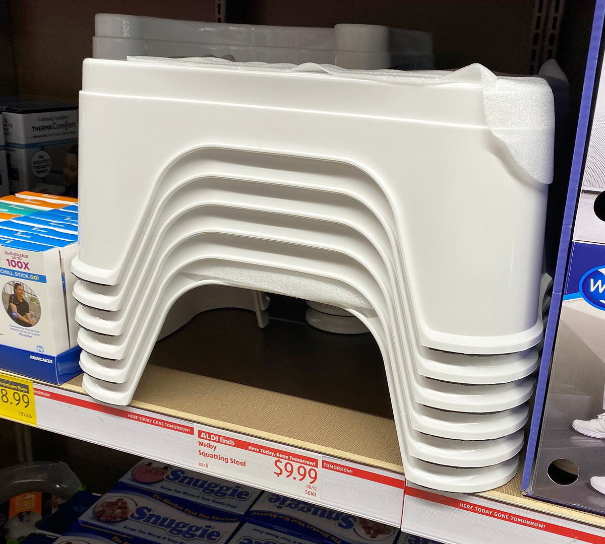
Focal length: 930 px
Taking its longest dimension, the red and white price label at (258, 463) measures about 12 centimeters.
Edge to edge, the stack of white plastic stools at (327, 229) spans 41 centimeters.
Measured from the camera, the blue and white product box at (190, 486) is 124 centimeters away.
